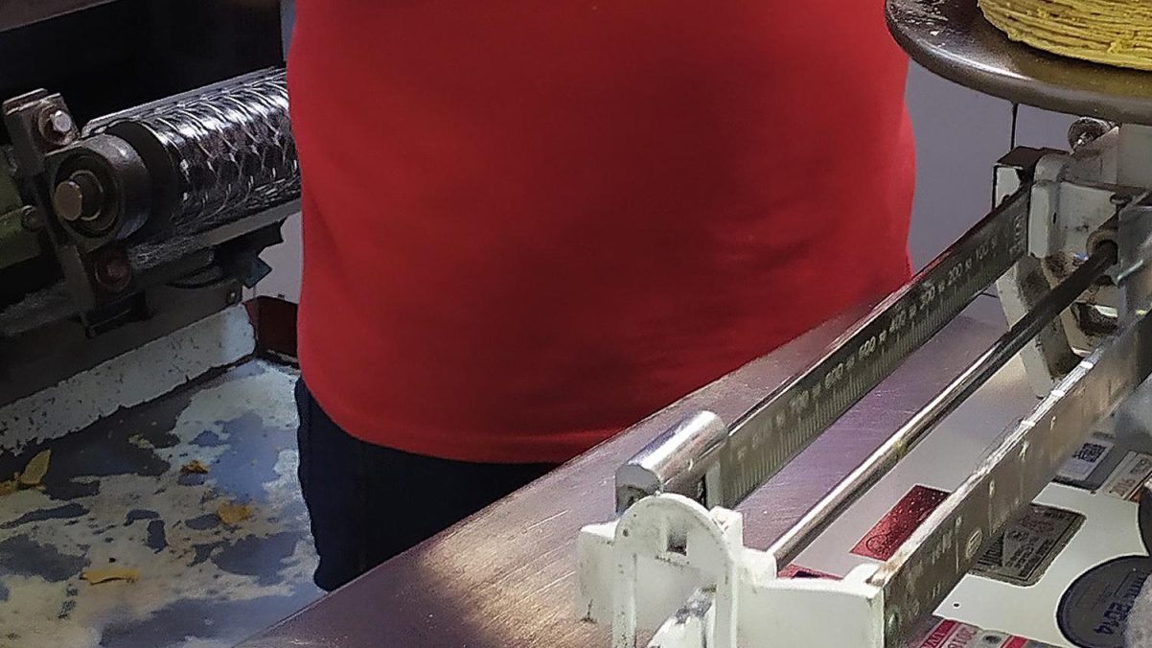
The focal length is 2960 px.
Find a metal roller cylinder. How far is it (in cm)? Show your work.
Location: (181, 164)
Endpoints: (55, 202), (290, 128)
Size in pixels = sqrt((290 - 55)^2 + (202 - 128)^2) = 246 px
Physical size: about 16.0 cm
Depth = focal length * physical size / size in pixels = 2960 * 16.0 / 246 = 192.5 cm
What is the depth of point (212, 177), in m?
1.925
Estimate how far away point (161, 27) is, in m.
2.153
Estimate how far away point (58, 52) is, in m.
2.097
